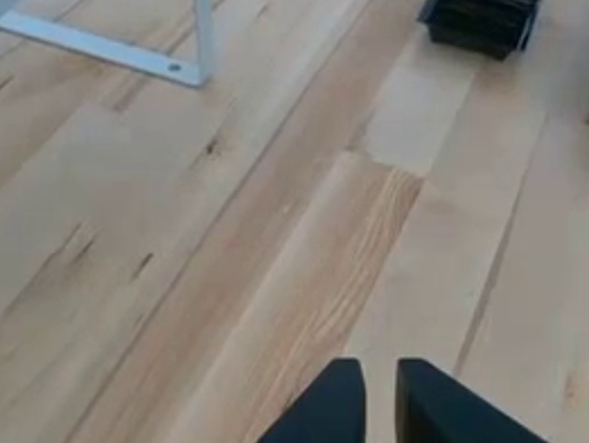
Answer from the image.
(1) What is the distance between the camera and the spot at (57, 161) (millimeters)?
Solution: Depth: 354 mm.
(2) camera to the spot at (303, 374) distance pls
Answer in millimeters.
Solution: The spot at (303, 374) sits about 285 mm away.
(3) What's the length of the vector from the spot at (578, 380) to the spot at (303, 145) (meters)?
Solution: That's roughly 0.17 m.
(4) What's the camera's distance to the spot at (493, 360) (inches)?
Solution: It's roughly 12 in from the lens.
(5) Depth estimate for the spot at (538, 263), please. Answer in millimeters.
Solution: Close to 327 mm.
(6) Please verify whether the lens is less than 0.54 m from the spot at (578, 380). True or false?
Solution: True
